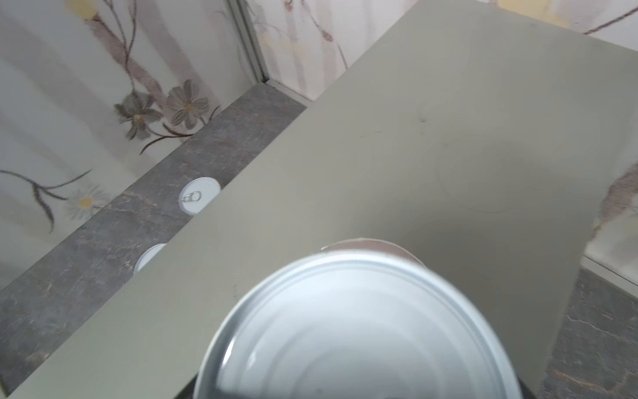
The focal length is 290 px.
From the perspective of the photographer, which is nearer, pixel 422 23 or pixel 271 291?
pixel 271 291

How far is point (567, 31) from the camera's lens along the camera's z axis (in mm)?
243

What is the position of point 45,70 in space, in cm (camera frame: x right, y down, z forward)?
(-44.5, -19.9, 54.2)

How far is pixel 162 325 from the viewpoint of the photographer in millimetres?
174

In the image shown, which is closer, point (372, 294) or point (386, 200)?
point (372, 294)

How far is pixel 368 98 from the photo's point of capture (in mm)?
236

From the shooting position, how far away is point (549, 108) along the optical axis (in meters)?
0.205

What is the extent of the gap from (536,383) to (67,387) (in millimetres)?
233

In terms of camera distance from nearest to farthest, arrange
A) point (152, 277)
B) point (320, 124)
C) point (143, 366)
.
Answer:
1. point (143, 366)
2. point (152, 277)
3. point (320, 124)

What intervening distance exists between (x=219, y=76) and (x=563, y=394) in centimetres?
90.2

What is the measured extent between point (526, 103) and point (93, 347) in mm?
317

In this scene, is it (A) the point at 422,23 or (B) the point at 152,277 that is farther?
(A) the point at 422,23

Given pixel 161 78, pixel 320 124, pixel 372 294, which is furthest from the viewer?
pixel 161 78

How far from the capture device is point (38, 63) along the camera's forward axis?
0.533 meters

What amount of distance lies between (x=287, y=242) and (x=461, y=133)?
14.4cm

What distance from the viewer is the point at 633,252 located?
42.7cm

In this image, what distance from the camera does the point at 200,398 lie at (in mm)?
74

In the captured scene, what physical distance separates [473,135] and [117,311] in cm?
24.9

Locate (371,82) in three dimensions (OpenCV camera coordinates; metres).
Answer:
(0.046, -0.093, 0.245)

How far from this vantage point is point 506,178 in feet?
0.604

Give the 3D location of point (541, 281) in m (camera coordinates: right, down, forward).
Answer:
(0.125, 0.043, 0.152)

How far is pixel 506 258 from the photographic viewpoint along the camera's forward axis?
16.0 cm

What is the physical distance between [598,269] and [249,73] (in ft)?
2.920
